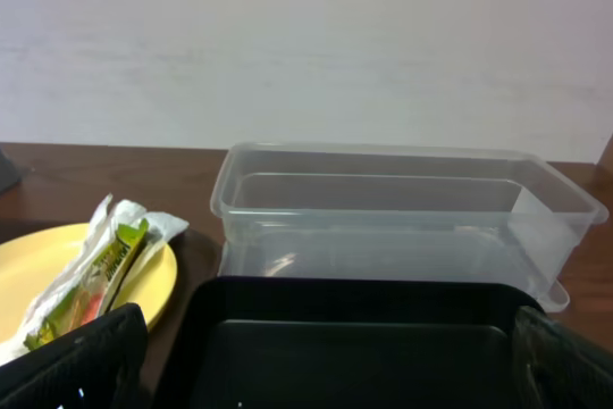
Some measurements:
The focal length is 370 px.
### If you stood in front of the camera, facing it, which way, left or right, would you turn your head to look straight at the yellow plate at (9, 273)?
right

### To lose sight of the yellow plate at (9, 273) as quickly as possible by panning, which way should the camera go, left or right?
right

